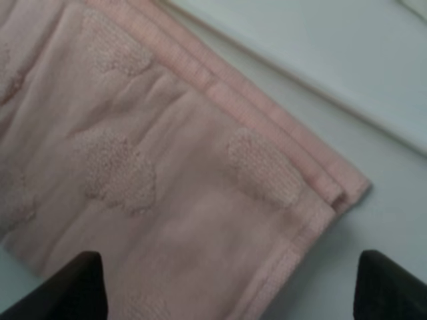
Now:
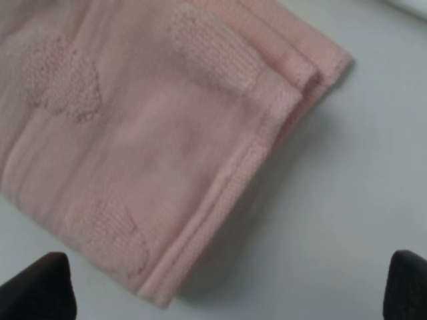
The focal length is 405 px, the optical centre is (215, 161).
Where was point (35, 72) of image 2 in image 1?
[98, 167]
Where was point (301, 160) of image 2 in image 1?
[325, 267]
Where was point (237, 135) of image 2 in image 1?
[275, 241]
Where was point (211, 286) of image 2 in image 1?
out of view
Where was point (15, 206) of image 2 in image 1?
hidden
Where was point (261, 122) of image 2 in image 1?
[299, 232]
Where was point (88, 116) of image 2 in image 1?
[141, 211]
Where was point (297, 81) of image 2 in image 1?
[327, 198]
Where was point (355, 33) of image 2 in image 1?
[373, 163]
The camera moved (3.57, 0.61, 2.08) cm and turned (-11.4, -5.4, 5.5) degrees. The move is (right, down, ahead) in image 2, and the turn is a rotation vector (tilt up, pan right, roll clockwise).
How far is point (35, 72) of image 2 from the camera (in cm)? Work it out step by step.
In image 1: (98, 167)
Lens distortion: small
Without the rotation = (98, 167) rotated by (11.4, 5.4, -5.5) degrees = (134, 96)
Shift in x = 134 - 35 = 99 px
Pixels from centre = 134 - 215 = -81 px
Depth = (focal length * move right - pixels from centre * move ahead) / shift = (405 * 3.57 - (-81) * 2.08) / 99 = (1445.85 - (-168.48)) / 99 = 1614.33 / 99 = 16.3 cm
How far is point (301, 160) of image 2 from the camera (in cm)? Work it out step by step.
In image 1: (325, 267)
Lens distortion: small
Without the rotation = (325, 267) rotated by (11.4, 5.4, -5.5) degrees = (369, 173)
Shift in x = 369 - 301 = 68 px
Pixels from centre = 369 - 215 = 154 px
Depth = (focal length * move right - pixels from centre * move ahead) / shift = (405 * 3.57 - 154 * 2.08) / 68 = (1445.85 - 320.32) / 68 = 1125.53 / 68 = 16.6 cm
